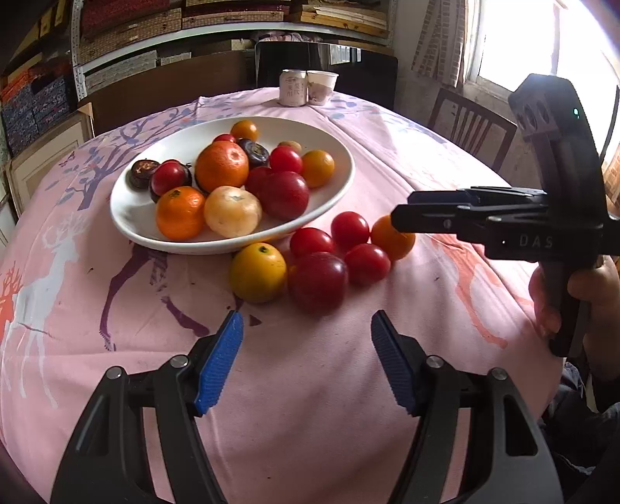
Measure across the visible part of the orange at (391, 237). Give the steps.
Actual size ≈ 3.4 cm
Edge pixels: (375, 221), (408, 253)
Apparent size = √((408 − 375)² + (253 − 221)²) = 46 px
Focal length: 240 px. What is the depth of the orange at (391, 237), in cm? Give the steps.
Depth = focal length × actual size ÷ apparent size = 240 × 3.4 ÷ 46 = 17.7 cm
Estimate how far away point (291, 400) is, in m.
0.113
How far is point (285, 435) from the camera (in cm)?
9.8
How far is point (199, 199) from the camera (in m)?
0.163
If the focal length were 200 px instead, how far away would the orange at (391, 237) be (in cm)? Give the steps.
Depth = focal length × actual size ÷ apparent size = 200 × 3.4 ÷ 46 = 14.8 cm
